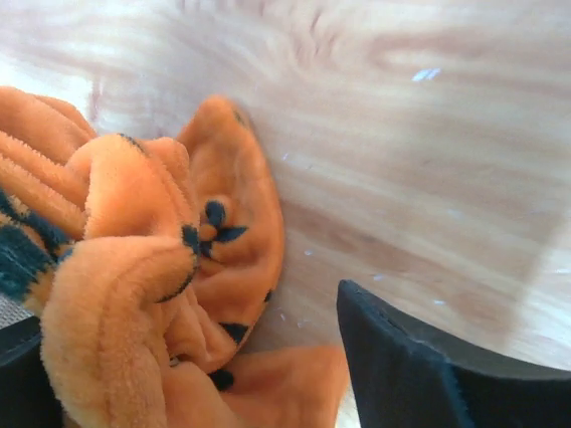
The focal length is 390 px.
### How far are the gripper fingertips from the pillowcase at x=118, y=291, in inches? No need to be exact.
3

